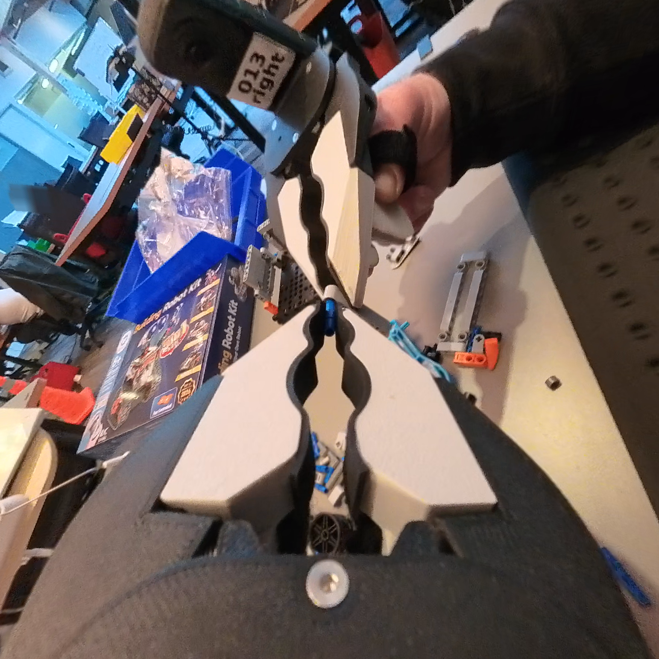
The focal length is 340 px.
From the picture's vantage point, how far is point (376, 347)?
0.106 m

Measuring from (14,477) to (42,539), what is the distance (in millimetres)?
1156

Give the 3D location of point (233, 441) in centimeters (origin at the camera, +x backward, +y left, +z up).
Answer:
(-7.4, 2.1, -2.5)

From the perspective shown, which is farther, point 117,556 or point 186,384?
point 186,384

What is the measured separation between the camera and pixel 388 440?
0.074 m

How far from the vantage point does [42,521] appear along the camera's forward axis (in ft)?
3.492

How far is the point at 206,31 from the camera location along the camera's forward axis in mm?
180

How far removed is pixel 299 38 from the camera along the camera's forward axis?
21.1 centimetres

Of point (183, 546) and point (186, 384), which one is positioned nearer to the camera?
point (183, 546)

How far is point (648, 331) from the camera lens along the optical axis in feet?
0.595

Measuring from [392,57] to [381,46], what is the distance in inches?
3.39

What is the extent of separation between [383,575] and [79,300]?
4097 millimetres

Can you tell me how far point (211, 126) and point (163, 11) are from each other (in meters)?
3.898

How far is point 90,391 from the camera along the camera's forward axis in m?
2.973

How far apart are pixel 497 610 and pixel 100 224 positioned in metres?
2.763

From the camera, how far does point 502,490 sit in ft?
0.210

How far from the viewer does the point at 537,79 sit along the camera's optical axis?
22.4 centimetres

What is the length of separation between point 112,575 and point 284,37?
0.828 ft

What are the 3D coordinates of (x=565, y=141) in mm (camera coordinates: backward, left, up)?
(-266, -177, 140)

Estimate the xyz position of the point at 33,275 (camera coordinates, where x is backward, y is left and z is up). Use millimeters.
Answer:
(-3153, 2687, 470)
